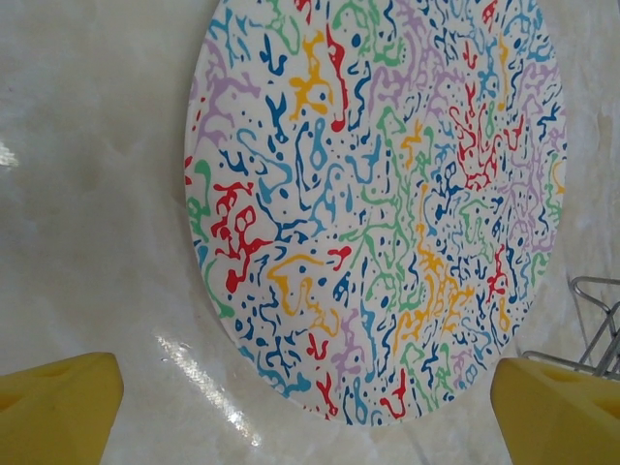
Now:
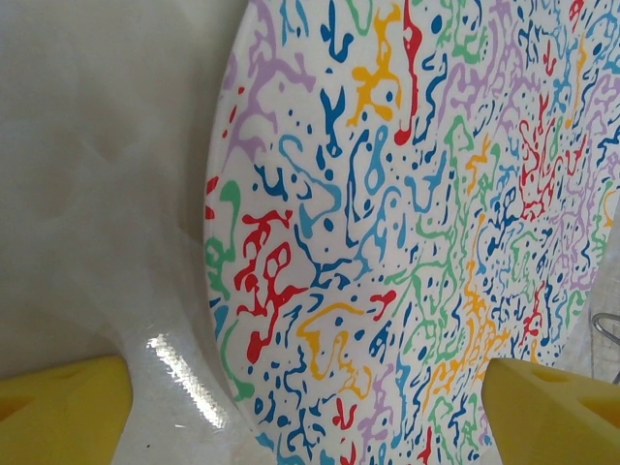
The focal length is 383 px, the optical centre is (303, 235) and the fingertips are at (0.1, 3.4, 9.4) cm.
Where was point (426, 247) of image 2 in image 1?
[373, 212]
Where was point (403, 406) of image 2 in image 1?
[373, 347]
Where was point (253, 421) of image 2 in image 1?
[234, 336]
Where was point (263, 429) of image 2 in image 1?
[243, 343]
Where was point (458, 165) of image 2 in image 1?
[393, 145]
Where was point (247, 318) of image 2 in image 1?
[224, 258]
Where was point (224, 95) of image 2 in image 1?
[191, 103]
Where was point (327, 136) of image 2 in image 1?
[275, 128]
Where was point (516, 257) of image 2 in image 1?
[468, 222]
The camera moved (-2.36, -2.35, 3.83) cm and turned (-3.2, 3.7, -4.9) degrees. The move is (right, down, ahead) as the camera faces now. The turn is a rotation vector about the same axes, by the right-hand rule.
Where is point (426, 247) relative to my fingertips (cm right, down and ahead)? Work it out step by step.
Match in image 1: (373, 212)
Lens distortion: small
Corrected for the turn = (373, 212) rotated by (3.2, -3.7, 4.9) degrees = (351, 196)
Shift in x = 351 - 426 = -75 px
Pixels from centre = 351 - 303 = 48 px
Depth = (focal length · move right - pixels from centre · move ahead) / shift = (383 · (-2.36) - 48 · 3.83) / (-75) = (-903.88 - 183.84) / (-75) = -1087.72 / (-75) = 14.5 cm
Right of the camera = (x - centre x) · depth / focal length = (426 - 303) · 14.5 / 383 = 4.7 cm
Down from the camera = (y - centre y) · depth / focal length = (247 - 235) · 14.5 / 383 = 0.5 cm
Offset = (right, down, depth) - fingertips = (4.7, 0.5, 14.5) - (0.1, 3.4, 9.4) = (4.6, -2.9, 5.1) cm
If I closed now, would that point be between the fingertips? no
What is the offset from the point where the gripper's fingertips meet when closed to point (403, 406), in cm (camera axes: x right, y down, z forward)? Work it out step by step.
Match in image 1: (373, 347)
Lens distortion: small
Corrected for the turn = (373, 347) rotated by (3.2, -3.7, 4.9) degrees = (338, 328)
Shift in y = 328 - 406 = -78 px
Pixels from centre = 328 - 235 = 93 px
Depth = (focal length · move down - pixels from centre · move ahead) / shift = (383 · (-2.35) - 93 · 3.83) / (-78) = (-900.05 - 356.19) / (-78) = -1256.24 / (-78) = 16.1 cm
Right of the camera = (x - centre x) · depth / focal length = (403 - 303) · 16.1 / 383 = 4.2 cm
Down from the camera = (y - centre y) · depth / focal length = (406 - 235) · 16.1 / 383 = 7.2 cm
Offset = (right, down, depth) - fingertips = (4.2, 7.2, 16.1) - (0.1, 3.4, 9.4) = (4.1, 3.8, 6.7) cm
If I closed now, would that point be between the fingertips? no
